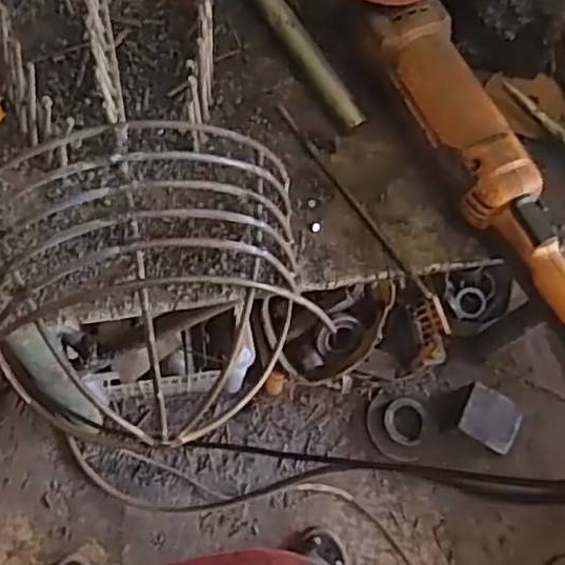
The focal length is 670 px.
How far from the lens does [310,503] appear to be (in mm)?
1314

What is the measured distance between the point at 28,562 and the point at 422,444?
752 mm

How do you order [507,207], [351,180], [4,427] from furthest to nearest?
[4,427], [351,180], [507,207]

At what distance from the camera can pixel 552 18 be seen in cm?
55.1

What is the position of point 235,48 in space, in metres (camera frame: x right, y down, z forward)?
(-0.042, -0.207, 0.577)

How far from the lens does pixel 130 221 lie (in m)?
0.392

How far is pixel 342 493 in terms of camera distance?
1329mm

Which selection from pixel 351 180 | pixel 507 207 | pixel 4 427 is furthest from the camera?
pixel 4 427

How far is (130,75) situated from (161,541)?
0.962 meters

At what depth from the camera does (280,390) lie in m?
1.310

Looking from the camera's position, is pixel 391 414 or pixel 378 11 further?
pixel 391 414

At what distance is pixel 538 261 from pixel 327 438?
0.915 meters

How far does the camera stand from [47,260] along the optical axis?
0.483m

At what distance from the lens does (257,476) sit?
4.312 ft

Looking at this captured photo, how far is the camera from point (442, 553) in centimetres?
131.2

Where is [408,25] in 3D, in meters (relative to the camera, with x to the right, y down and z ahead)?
(0.099, -0.203, 0.525)

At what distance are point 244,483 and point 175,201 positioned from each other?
0.895 m

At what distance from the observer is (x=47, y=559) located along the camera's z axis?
1225mm

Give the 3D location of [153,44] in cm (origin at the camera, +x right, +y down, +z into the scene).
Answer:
(-11.4, -21.0, 56.8)

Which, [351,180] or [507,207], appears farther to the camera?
[351,180]

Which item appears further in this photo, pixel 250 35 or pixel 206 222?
pixel 250 35

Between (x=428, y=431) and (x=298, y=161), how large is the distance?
36.69 inches

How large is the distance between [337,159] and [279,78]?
92 mm
